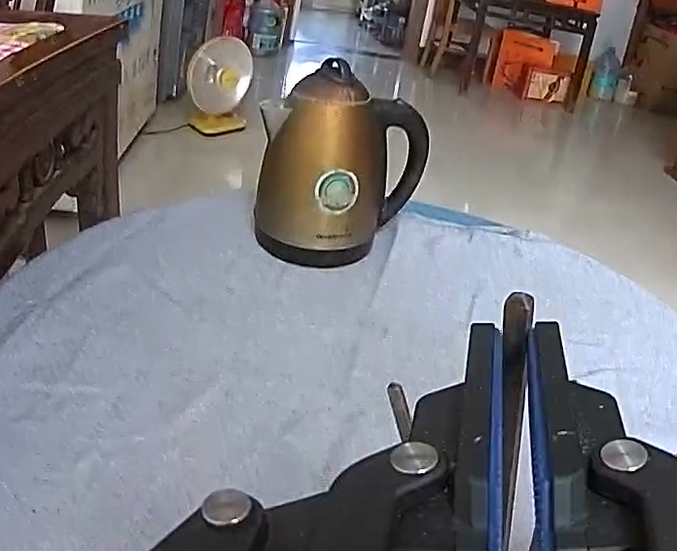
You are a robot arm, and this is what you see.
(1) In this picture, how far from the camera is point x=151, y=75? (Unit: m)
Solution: About 2.451 meters.
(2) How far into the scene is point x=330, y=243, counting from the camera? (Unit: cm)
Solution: It's 69.1 centimeters away.
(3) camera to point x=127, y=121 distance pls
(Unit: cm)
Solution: It's 219.0 centimeters away.
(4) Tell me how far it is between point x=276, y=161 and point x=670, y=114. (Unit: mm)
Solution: ~4438 millimeters
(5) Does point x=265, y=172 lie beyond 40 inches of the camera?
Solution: No.
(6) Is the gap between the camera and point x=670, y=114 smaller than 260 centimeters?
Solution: No.
